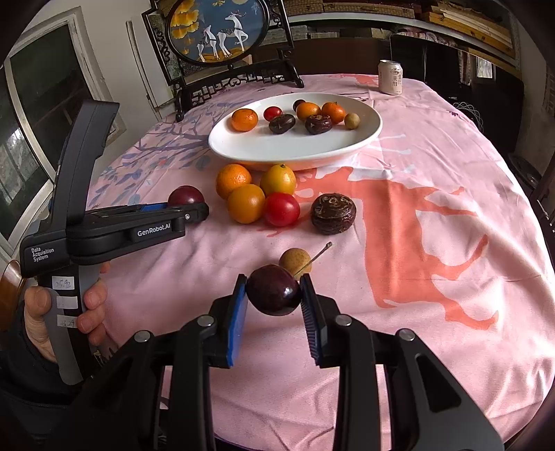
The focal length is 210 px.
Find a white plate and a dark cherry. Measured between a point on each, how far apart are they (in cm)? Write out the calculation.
White plate: at (259, 149), depth ~ 28.9 cm
Dark cherry: at (272, 290), depth ~ 10.5 cm
Offset across the image ~ 14.3 cm
Depth offset = 28.9 - 10.5 = 18.4 cm
Distance = sqrt(offset across the image**2 + depth offset**2) = sqrt(14.3**2 + 18.4**2) = 23.3 cm
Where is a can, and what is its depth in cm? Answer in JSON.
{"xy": [390, 71], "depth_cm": 35.6}
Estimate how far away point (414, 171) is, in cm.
20.9
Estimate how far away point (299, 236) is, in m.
0.187
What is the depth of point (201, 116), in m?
0.501
